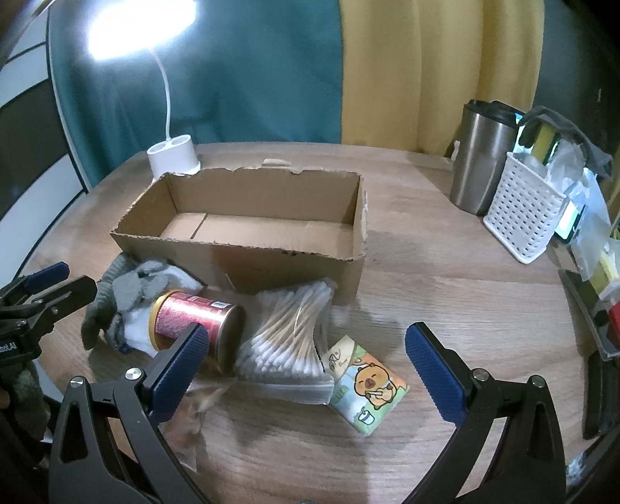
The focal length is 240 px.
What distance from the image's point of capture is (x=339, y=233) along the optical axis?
0.881 ft

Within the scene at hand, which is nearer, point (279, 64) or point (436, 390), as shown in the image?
point (436, 390)

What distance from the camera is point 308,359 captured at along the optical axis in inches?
5.39

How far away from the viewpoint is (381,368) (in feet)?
0.481

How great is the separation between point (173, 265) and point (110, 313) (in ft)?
0.266

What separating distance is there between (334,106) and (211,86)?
0.275 m

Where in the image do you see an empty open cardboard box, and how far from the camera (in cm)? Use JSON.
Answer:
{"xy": [248, 217], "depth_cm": 29.6}

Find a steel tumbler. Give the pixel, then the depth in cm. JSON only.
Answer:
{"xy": [481, 155], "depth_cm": 23.4}

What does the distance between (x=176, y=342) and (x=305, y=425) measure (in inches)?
4.57

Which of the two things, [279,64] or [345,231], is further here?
[279,64]

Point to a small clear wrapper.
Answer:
(202,403)

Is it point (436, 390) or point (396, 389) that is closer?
point (436, 390)

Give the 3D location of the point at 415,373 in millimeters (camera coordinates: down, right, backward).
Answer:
(96, 88, -161)

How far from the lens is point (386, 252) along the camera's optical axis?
25.3 centimetres

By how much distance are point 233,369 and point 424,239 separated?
0.248m

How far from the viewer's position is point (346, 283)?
176 millimetres

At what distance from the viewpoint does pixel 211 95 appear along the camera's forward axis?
1.375 feet

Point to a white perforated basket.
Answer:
(523, 217)

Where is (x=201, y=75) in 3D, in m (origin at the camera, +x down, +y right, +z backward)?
(-0.392, -0.230, -0.375)

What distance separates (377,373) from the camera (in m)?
0.143

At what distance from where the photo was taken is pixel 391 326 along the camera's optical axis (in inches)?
7.58

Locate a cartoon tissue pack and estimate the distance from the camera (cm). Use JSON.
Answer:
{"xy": [368, 388], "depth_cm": 13.6}
